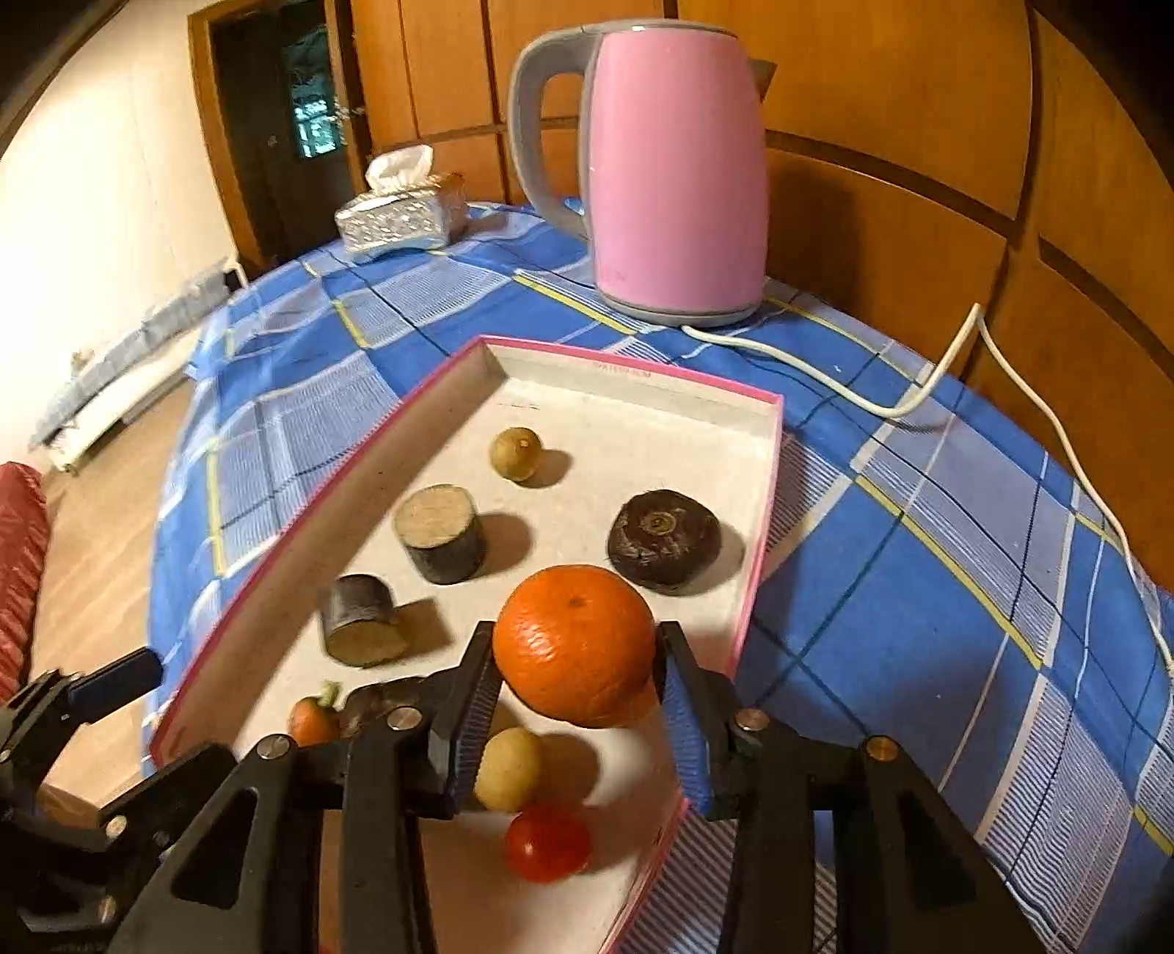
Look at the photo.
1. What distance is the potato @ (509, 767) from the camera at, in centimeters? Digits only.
12
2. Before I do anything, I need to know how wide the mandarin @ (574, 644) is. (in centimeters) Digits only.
4
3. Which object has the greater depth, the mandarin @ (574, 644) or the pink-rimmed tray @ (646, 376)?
pink-rimmed tray
